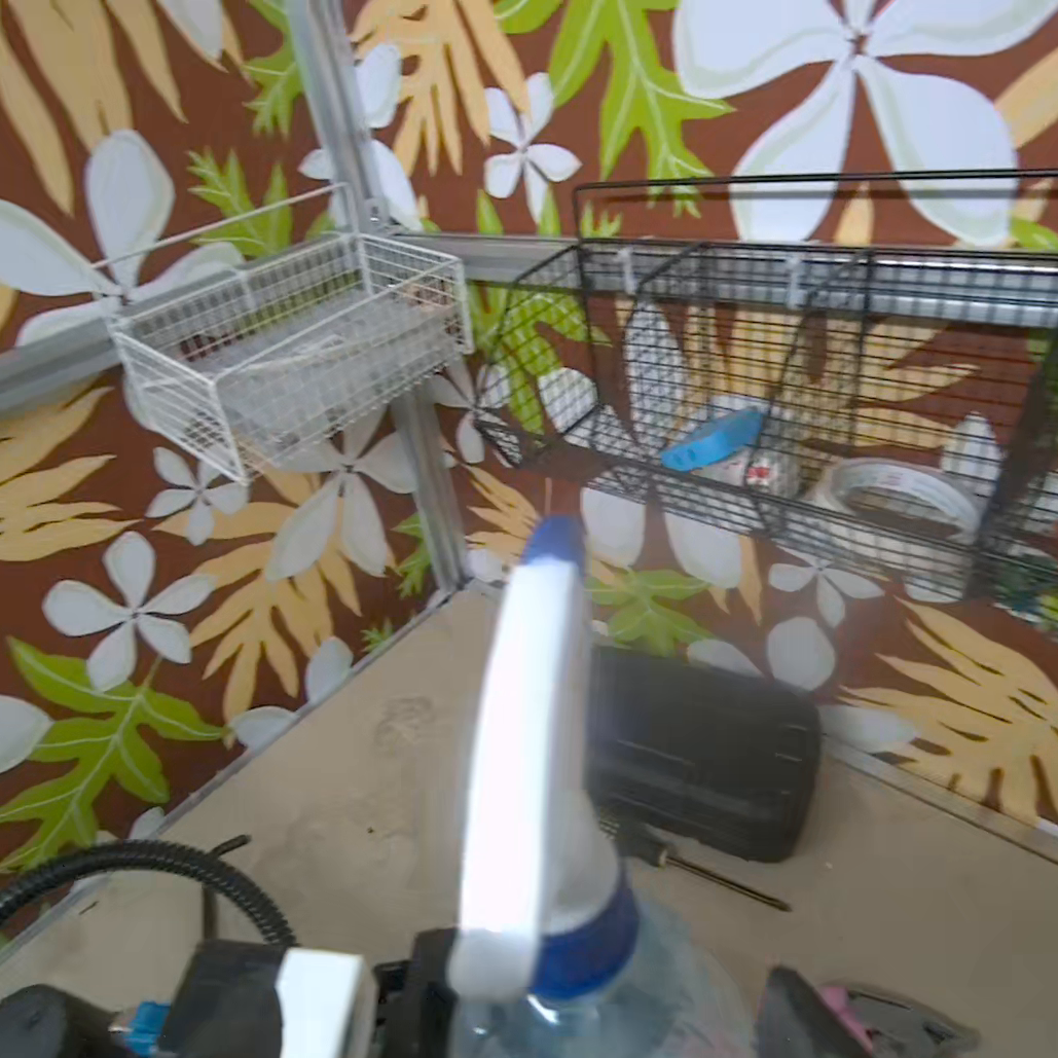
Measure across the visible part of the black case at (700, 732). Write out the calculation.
True span ~ 14.6 cm
Edges: (678, 835), (715, 669)
Apparent span = sqrt((715 - 678)**2 + (835 - 669)**2) = 170 px
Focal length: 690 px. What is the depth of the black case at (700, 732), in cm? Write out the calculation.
Depth = focal length * true span / apparent span = 690 * 14.6 / 170 = 59.3 cm
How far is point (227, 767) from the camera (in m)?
0.81
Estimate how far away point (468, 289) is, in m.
0.68
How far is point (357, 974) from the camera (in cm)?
17.7
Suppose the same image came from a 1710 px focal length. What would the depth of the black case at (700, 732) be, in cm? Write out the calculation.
Depth = focal length * true span / apparent span = 1710 * 14.6 / 170 = 146.9 cm
